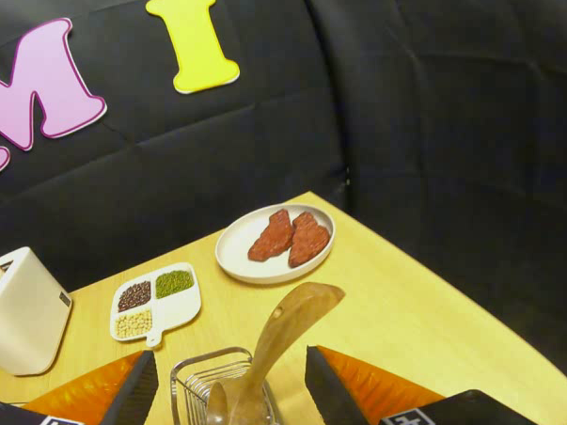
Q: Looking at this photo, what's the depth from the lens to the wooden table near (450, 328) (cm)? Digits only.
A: 27.1
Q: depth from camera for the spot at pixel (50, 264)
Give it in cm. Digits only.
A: 52.9
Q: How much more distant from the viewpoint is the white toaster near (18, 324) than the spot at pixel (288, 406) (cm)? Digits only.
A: 3.8
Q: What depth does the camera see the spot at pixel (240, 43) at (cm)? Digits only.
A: 62.3
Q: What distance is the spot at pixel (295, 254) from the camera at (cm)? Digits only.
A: 43.3
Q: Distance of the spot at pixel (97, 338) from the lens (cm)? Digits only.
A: 36.0
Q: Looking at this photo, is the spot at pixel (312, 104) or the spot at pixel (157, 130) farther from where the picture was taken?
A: spot at pixel (312, 104)
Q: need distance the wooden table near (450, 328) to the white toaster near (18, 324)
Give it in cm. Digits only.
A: 56.1
